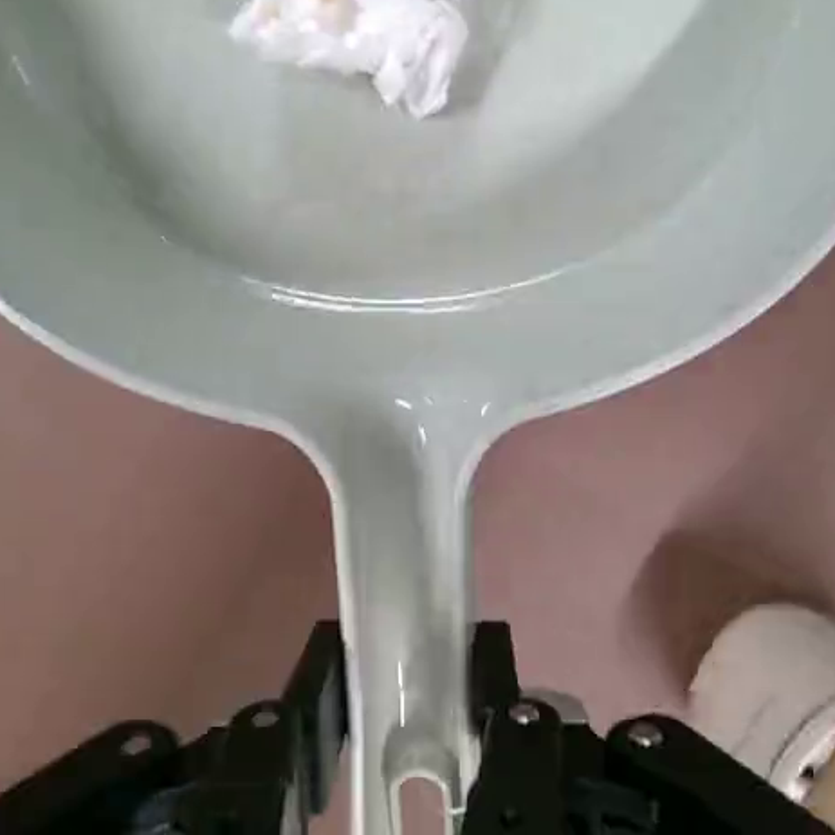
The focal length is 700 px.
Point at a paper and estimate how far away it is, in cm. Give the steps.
Position in the image: (354, 22)
Opposite edges: (246, 44), (466, 44)
Span in pixels = 466 - 246 = 220 px
Real span ≈ 5.7 cm
Distance = focal length · real span / span in pixels = 700 · 5.7 / 220 = 18.1 cm
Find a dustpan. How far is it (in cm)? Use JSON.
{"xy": [415, 206], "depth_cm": 18.7}
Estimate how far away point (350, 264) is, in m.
0.188
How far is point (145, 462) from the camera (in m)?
0.469
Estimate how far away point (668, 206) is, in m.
0.174
